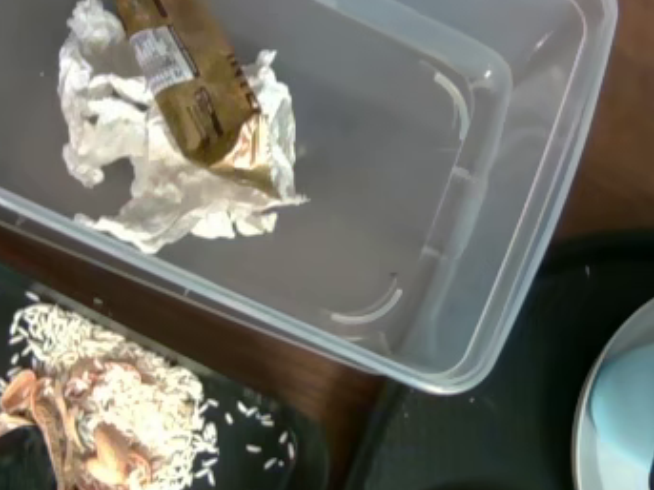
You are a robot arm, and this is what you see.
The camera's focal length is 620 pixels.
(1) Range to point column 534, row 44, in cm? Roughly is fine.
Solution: Close to 31 cm.
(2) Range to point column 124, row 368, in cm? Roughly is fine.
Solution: Close to 29 cm.
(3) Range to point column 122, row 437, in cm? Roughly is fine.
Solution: Close to 28 cm.
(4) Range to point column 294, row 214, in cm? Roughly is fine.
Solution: Close to 32 cm.
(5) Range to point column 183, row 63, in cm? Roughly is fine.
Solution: Close to 27 cm.
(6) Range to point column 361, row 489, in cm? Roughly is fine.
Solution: Close to 30 cm.
